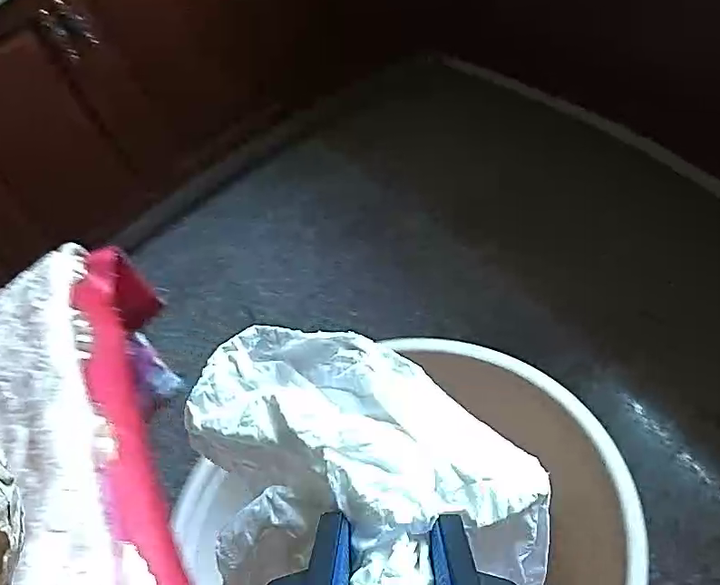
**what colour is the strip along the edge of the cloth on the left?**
it's a bright pinkish red.

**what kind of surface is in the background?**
a dark grey, speckled surface

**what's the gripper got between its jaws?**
something thin, white and crumpled

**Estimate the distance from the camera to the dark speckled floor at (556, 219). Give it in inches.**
40.6

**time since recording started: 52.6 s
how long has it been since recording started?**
52.6 seconds

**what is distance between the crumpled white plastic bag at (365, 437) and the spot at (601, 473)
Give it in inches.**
7.5

